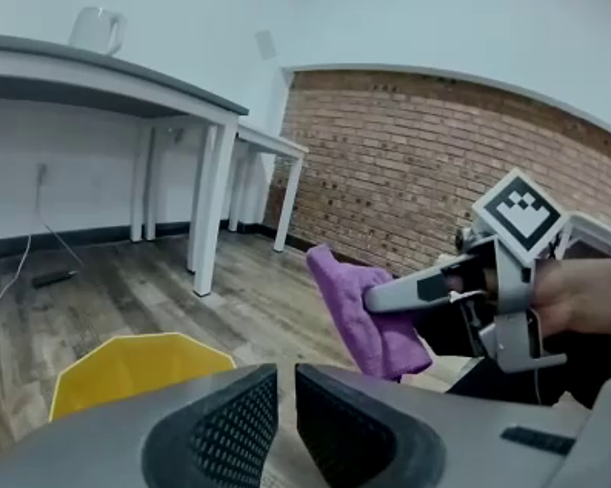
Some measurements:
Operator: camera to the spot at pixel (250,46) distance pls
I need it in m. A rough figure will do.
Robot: The spot at pixel (250,46) sits 1.4 m from the camera.
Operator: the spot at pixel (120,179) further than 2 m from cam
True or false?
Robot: false
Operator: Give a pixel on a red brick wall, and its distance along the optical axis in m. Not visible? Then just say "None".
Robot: (413,159), 1.4 m
